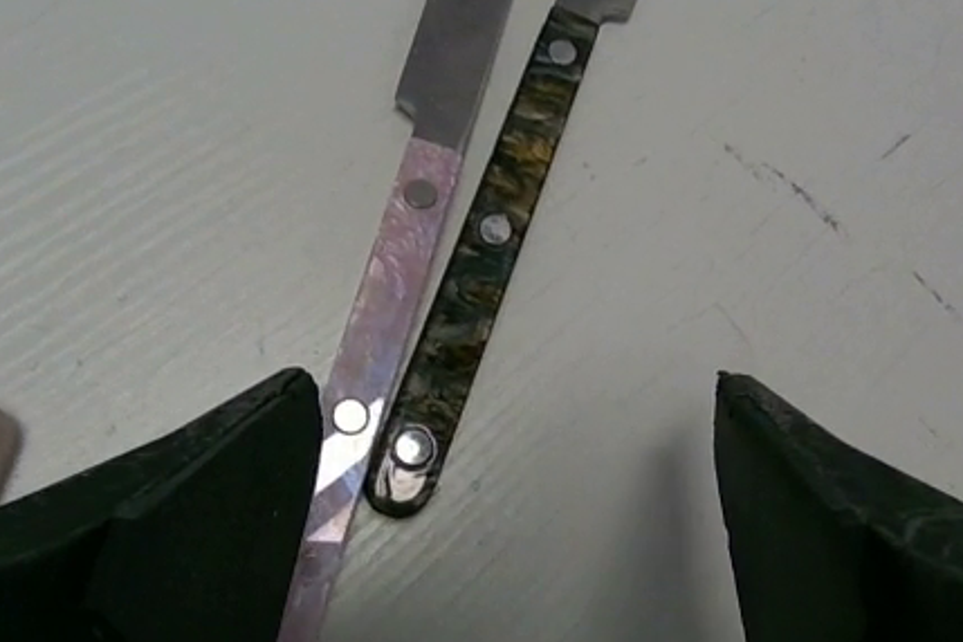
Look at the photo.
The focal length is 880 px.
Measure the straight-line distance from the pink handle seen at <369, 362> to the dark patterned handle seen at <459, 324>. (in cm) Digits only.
1.8
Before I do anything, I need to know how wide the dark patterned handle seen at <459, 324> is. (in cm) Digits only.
1.2
